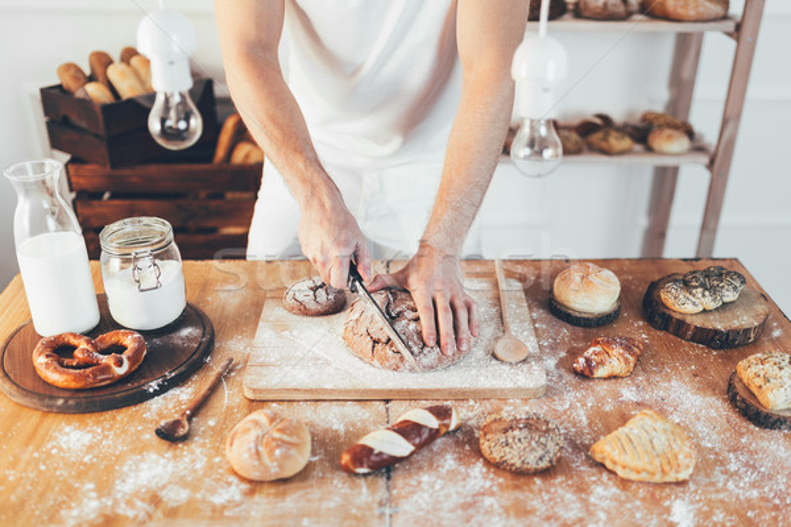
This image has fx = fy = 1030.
Let me know whether the wooden crate @ (170, 199) is farther from the camera than 4 metres. Write 1 for yes and 0 for no. 0
The pretzel @ (400, 439) to the wooden crate @ (170, 199), how far? In m, please. Reply in plain English. Close to 1.30 metres.
Compute the depth of the pretzel @ (400, 439) in camera coordinates. In m, please. Reply in plain English. That's 1.28 metres.
How far does the spot at (427, 377) lie from the point of view of this shot? In m, please. Reply in plain English. 1.41 metres from the camera.
How far is the spot at (179, 360) to the dark round bread @ (380, 341)? In m, please. Reply in plain English. Straight line: 0.28 metres.
How far from the camera would you say the dark round bread @ (380, 341) is? In m, please. Reply in plain English. About 1.43 metres.
